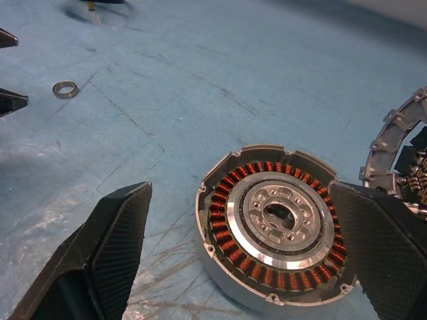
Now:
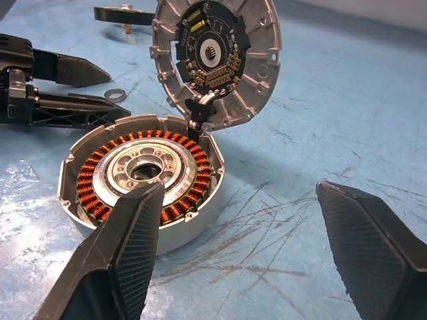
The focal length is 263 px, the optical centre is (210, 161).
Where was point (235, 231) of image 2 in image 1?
[176, 260]
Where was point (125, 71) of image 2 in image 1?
[81, 58]
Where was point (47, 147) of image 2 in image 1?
out of view
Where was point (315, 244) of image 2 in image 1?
hidden
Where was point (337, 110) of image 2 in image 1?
[307, 117]
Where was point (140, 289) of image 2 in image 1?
on the gripper
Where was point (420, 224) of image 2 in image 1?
hidden
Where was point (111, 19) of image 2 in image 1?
out of view
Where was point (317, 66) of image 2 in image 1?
[294, 63]
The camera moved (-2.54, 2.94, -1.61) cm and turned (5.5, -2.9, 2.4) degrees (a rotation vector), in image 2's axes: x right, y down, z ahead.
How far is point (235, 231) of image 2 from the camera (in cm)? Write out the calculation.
In image 1: (176, 260)
Lens distortion: small
Corrected for the turn = (176, 260) rotated by (-5.5, 2.9, -2.4) degrees = (193, 291)
Parallax in y = 291 - 231 = 60 px
Pixels from centre = 291 - 161 = 130 px
Depth = (focal length * move down - pixels from centre * move ahead) / parallax = (263 * 2.94 - 130 * (-1.61)) / 60 = (773.22 - (-209.3)) / 60 = 982.52 / 60 = 16.4 cm
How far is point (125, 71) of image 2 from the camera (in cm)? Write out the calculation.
In image 1: (81, 58)
Lens distortion: small
Corrected for the turn = (81, 58) rotated by (-5.5, 2.9, -2.4) degrees = (97, 93)
Parallax in x = 97 - 125 = -28 px
Pixels from centre = 97 - 210 = -113 px
Depth = (focal length * move right - pixels from centre * move ahead) / parallax = (263 * (-2.54) - (-113) * (-1.61)) / (-28) = (-668.02 - 181.93) / (-28) = -849.95 / (-28) = 30.4 cm
